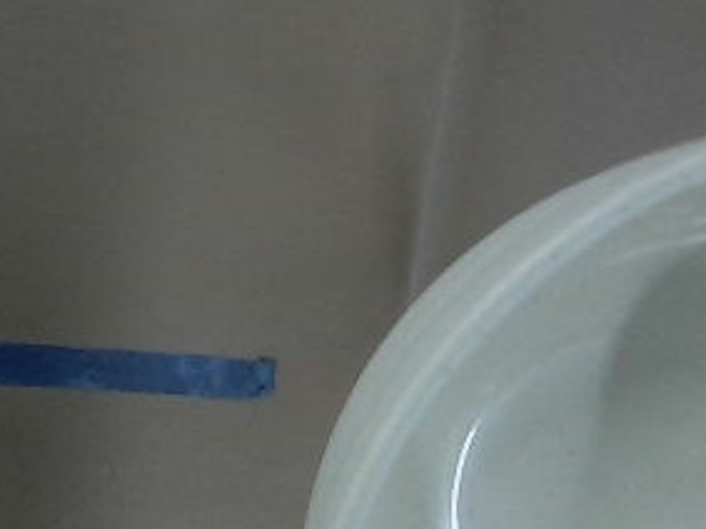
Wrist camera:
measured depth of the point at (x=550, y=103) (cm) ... 27.1
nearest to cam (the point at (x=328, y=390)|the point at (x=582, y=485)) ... point at (x=582, y=485)
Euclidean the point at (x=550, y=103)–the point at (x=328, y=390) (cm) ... 8.3
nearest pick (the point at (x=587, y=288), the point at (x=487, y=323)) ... point at (x=487, y=323)
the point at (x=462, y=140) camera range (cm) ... 26.7
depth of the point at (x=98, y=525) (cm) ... 26.4
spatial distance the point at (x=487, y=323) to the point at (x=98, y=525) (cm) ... 12.9
